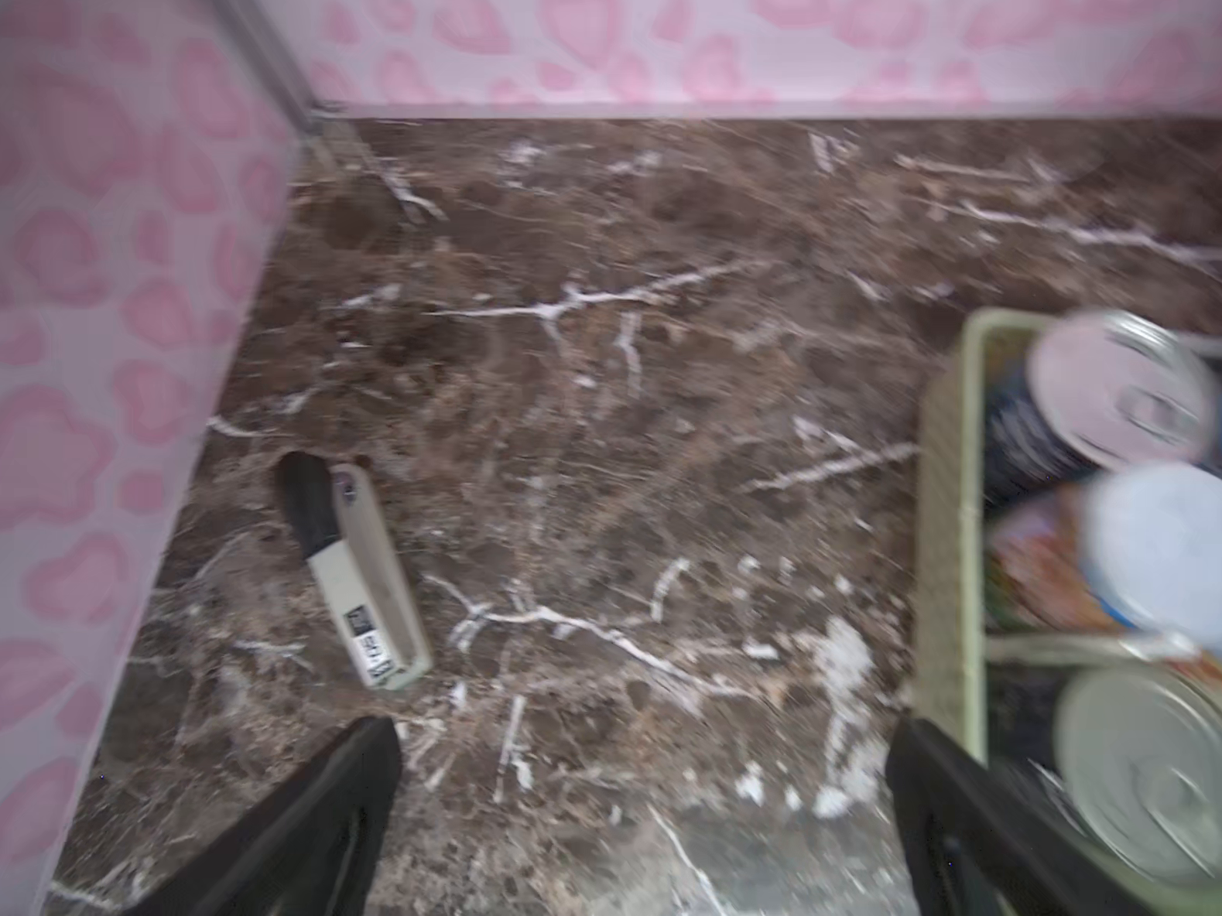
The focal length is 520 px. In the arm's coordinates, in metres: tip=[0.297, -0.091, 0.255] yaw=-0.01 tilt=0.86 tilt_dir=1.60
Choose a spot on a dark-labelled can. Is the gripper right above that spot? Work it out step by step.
Dark-labelled can: at (1124, 750)
Where the gripper would land: (657, 696)
Error right in the image: about 0.189 m
Error up in the image: about -0.015 m
Image right, in the arm's axes = (cos(yaw), sin(yaw)) = (cos(-0.01), sin(-0.01)) = (1.000, -0.010)
Image up, in the arm's axes = (-sin(yaw), cos(yaw)) = (0.010, 1.000)
Move = error right * image right + error up * image up = 0.189 * (1.000, -0.010) + (-0.015) * (0.010, 1.000) = (0.189, -0.017) m
Goal = tip + move = (0.297, -0.091) + (0.189, -0.017) = (0.486, -0.108) m
Distance to move = sqrt(0.189^2 + (-0.017)^2) = 0.190 m
Lined up (within 0.02 m)? 0.190 >= 0.02, so no
